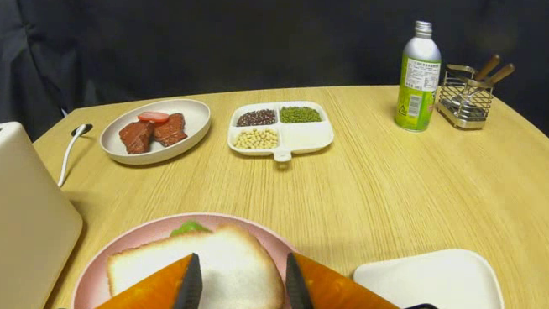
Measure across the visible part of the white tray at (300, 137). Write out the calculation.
Actual span ≈ 17.3 cm
Edges: (228, 131), (332, 131)
Span in pixels = 332 - 228 = 104 px
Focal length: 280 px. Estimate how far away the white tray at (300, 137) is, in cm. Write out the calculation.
Distance = focal length * actual span / span in pixels = 280 * 17.3 / 104 = 46.6 cm
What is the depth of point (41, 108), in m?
0.809
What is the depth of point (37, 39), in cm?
71.0
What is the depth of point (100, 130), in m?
0.546
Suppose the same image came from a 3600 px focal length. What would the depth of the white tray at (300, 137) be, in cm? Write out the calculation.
Distance = focal length * actual span / span in pixels = 3600 * 17.3 / 104 = 598.8 cm
